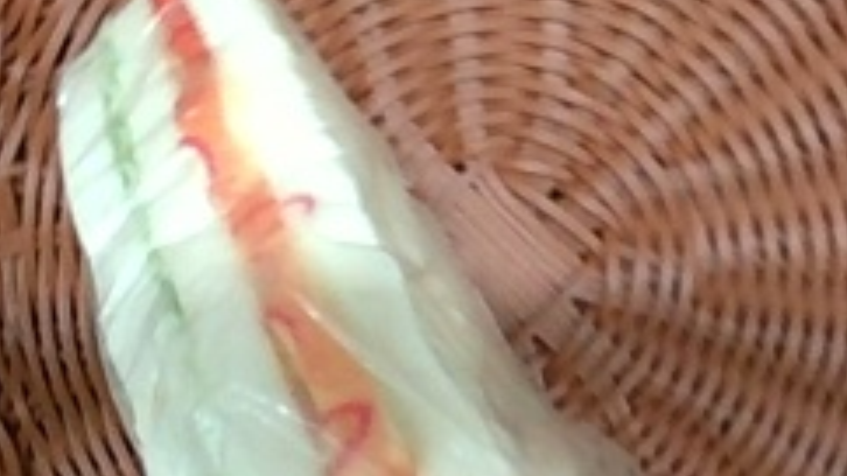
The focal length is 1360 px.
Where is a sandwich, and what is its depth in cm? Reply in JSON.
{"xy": [299, 365], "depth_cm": 19.0}
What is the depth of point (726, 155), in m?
0.279
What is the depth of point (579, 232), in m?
0.285
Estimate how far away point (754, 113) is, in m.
0.278
